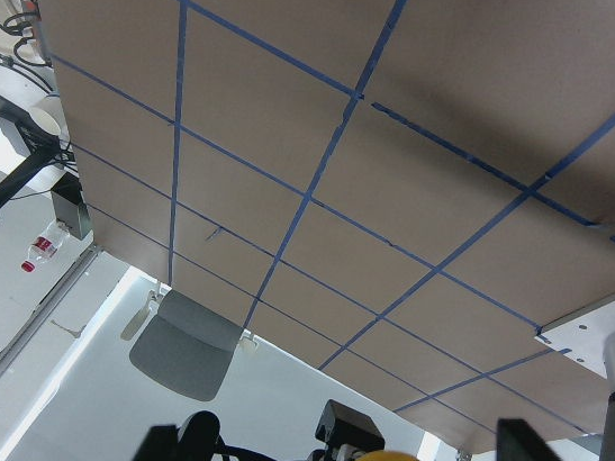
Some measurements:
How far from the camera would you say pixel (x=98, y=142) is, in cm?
Looks like 99.9 centimeters.
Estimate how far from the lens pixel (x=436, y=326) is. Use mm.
The camera is 987 millimeters from pixel (x=436, y=326).
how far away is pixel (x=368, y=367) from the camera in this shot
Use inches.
50.8 inches from the camera.
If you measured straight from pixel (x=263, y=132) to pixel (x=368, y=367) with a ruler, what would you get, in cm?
It's about 74.8 centimeters.
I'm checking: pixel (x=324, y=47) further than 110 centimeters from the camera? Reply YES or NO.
NO.
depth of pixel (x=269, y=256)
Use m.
1.061 meters or so.
